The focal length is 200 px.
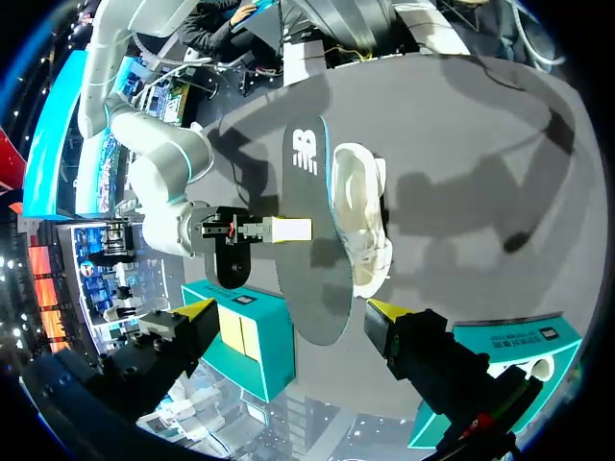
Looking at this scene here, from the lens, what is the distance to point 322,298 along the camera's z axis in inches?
7.93

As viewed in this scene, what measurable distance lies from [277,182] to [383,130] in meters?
0.295

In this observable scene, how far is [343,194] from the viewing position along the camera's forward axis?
0.378m

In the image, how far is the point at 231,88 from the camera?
5.684 feet

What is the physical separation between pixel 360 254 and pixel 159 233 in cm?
35.2

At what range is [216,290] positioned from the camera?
1.885 feet

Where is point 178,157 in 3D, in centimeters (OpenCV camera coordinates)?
(-21.9, -13.0, 30.0)

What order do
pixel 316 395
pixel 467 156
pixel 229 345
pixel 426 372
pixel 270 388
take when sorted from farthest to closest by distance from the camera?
pixel 229 345 > pixel 316 395 > pixel 270 388 > pixel 467 156 > pixel 426 372

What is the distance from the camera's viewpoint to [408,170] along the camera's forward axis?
13.73 inches

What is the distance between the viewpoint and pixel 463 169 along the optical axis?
285 millimetres

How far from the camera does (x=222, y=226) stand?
224mm

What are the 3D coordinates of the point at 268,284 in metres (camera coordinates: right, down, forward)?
(-0.091, 0.156, 0.558)

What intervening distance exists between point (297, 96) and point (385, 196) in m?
0.358

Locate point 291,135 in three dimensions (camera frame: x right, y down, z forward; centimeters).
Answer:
(-1.1, -11.1, 22.2)

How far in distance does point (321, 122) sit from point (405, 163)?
0.242 m

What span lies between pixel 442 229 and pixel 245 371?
701 millimetres

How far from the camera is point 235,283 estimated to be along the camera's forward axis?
266 mm

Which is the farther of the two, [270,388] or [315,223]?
[270,388]

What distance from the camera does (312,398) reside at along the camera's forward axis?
19.72 inches

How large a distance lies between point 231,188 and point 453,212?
60.9 cm

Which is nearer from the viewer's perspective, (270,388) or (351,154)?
(351,154)

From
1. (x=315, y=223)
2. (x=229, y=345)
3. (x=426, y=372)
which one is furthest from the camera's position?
(x=229, y=345)

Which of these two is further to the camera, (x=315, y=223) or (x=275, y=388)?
(x=275, y=388)
